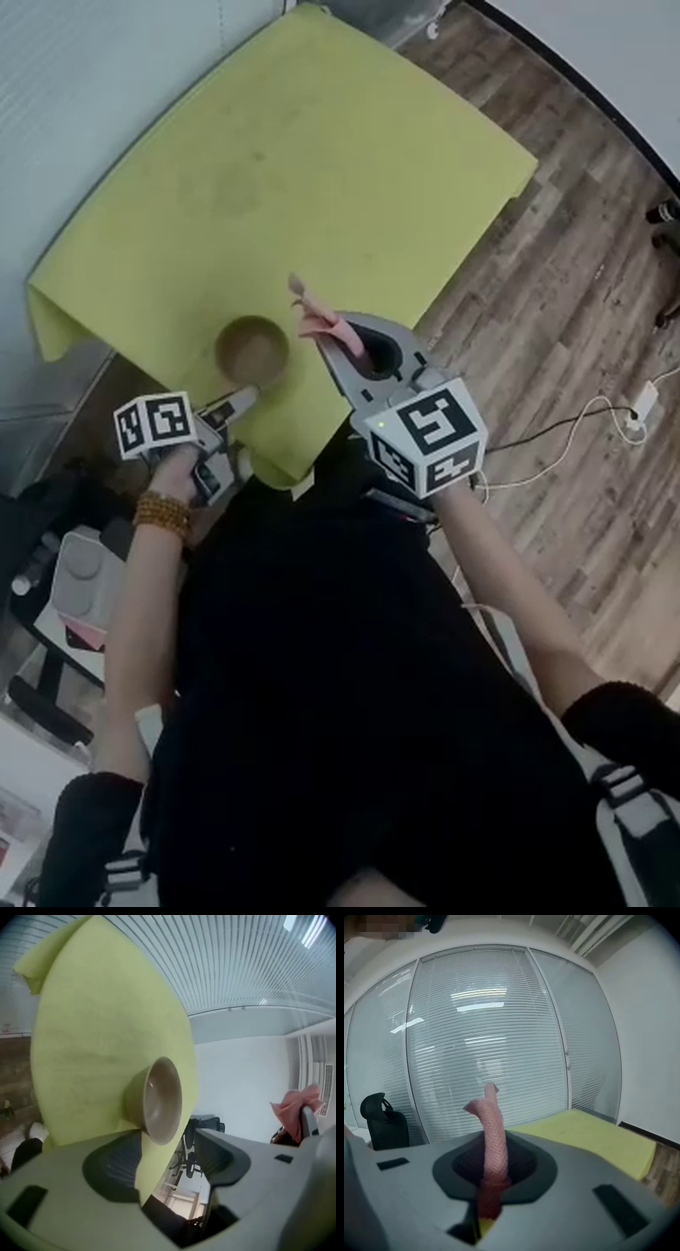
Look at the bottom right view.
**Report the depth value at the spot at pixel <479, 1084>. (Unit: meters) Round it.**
Looks like 0.56 m.

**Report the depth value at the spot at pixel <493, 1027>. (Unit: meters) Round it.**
Looks like 0.54 m.

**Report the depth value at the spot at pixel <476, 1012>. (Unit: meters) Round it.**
Looks like 0.50 m.

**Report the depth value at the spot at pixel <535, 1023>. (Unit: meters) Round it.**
Looks like 0.60 m.

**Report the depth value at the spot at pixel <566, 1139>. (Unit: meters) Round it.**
Looks like 0.42 m.

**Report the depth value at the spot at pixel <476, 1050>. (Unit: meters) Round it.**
Looks like 0.53 m.

